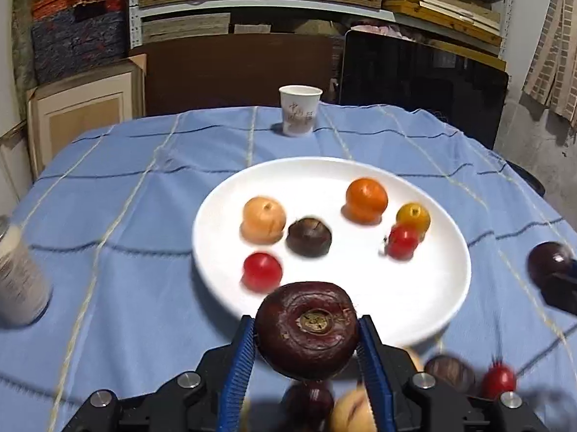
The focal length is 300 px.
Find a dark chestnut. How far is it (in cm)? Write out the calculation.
Location: (305, 323)
Edges: (255, 333), (356, 328)
Apparent size = √((356 − 255)² + (333 − 328)²) = 101 px
True size ≈ 3.8 cm
Distance = focal length × true size / apparent size = 300 × 3.8 / 101 = 11.3 cm
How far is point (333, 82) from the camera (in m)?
1.211
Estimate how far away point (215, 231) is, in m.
0.262
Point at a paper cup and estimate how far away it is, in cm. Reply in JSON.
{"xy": [299, 101], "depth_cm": 44.8}
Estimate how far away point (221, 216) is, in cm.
27.8
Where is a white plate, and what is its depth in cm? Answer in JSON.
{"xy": [411, 299], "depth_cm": 24.7}
